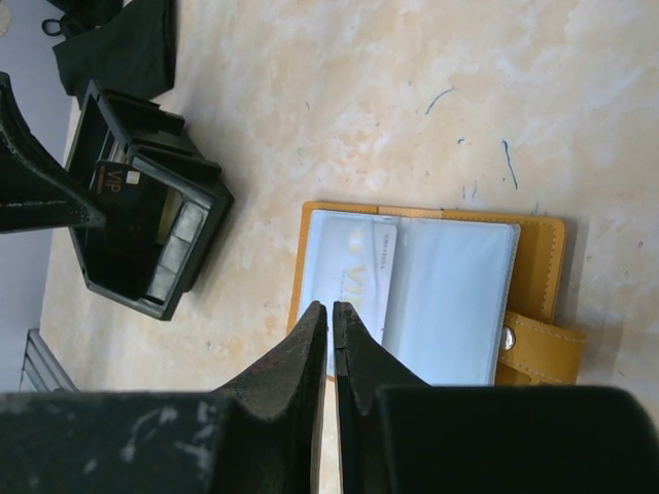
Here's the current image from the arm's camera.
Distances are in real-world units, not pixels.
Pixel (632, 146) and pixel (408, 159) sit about 0.105 meters from each other.
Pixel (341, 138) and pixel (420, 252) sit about 0.101 meters from each other.
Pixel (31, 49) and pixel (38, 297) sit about 0.398 meters from each other.
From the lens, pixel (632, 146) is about 0.165 meters away.
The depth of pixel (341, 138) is 0.278 meters.
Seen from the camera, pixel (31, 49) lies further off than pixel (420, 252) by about 0.467 meters.
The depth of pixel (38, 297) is 0.769 meters.
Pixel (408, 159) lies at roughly 0.240 meters from the camera.
